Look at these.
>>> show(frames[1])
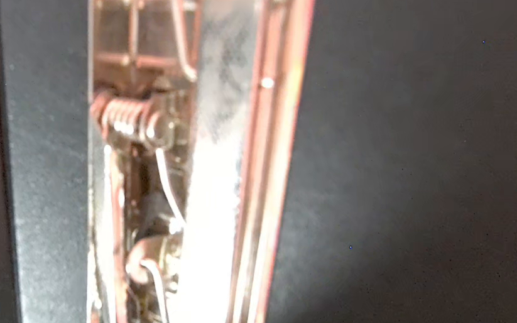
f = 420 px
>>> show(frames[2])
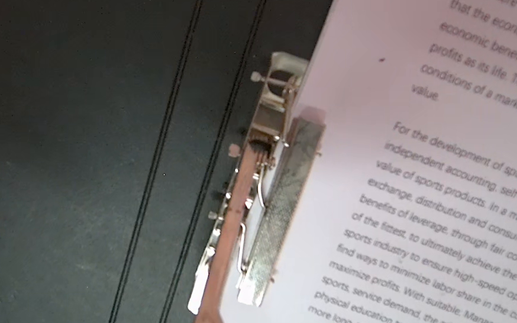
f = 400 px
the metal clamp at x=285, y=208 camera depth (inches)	6
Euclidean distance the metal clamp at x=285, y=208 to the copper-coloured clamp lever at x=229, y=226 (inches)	1
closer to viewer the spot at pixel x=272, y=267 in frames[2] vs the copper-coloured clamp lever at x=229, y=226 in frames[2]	copper-coloured clamp lever at x=229, y=226 in frames[2]
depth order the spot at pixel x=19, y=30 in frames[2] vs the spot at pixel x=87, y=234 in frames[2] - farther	spot at pixel x=87, y=234 in frames[2]
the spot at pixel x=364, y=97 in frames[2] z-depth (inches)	6
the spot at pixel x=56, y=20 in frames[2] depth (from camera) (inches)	5
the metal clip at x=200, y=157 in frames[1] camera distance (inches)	3
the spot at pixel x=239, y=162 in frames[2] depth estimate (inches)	6
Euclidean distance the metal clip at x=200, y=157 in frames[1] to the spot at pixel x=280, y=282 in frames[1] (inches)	1
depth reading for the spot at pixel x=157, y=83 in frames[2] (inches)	5
